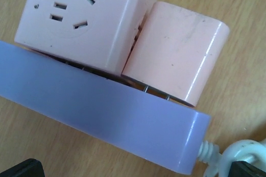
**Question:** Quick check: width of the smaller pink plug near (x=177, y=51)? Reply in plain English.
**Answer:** About 4.0 centimetres, judging by the image.

